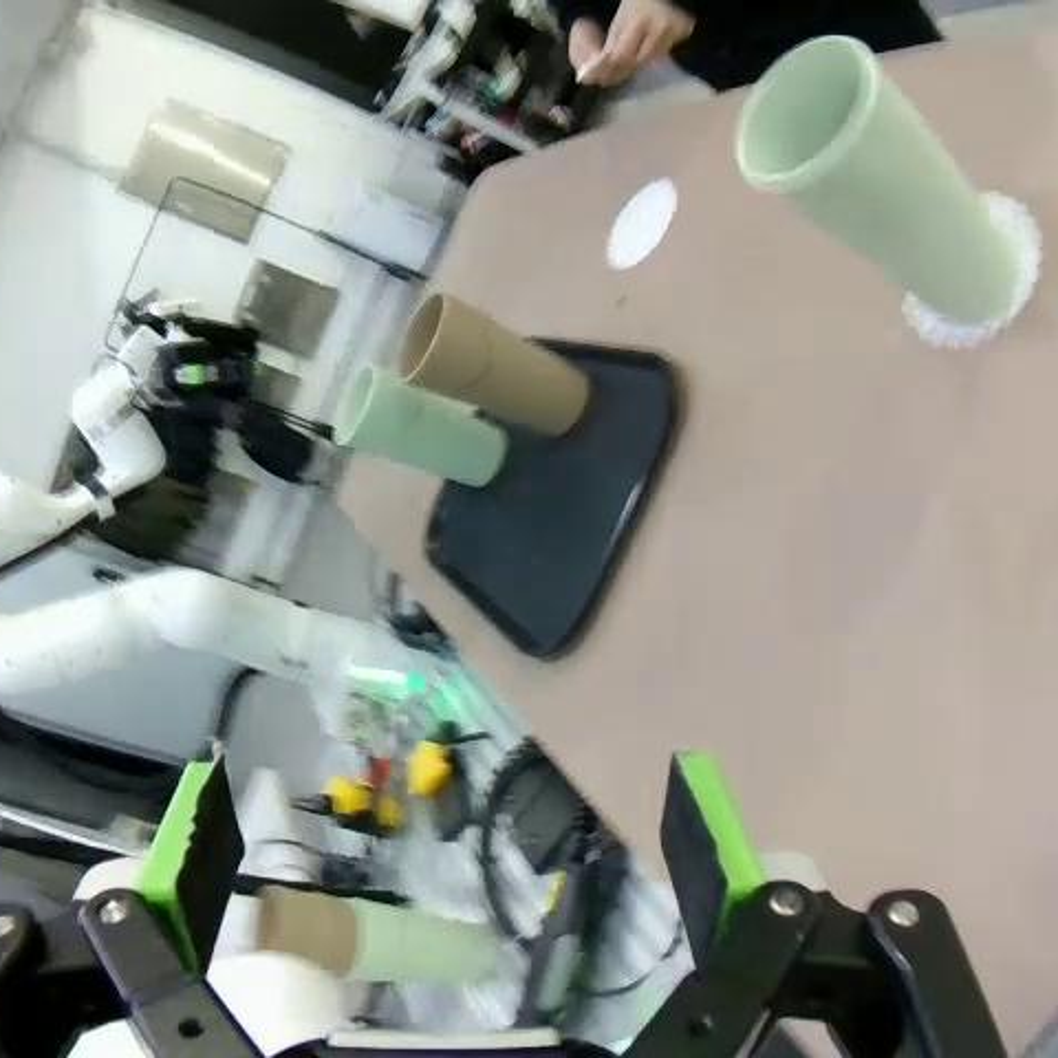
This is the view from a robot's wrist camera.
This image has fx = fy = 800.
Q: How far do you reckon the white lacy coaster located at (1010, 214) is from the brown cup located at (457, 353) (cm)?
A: 42.6 centimeters.
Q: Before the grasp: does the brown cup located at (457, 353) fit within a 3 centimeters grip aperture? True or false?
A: False.
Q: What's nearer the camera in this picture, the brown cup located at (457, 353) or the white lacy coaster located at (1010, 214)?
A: The white lacy coaster.
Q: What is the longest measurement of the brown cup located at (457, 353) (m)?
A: 0.173 meters.
